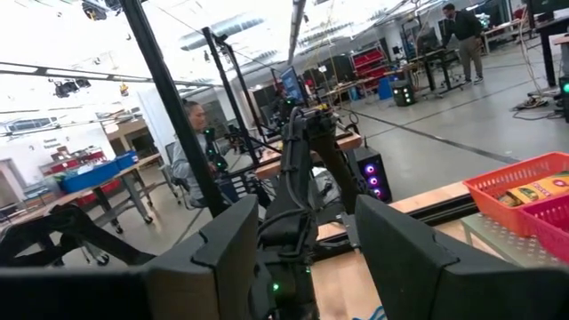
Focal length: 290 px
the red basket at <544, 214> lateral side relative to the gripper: Right
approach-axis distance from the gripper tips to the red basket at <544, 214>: 8.7 in
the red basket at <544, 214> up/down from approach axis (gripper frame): Down by 5.5 in
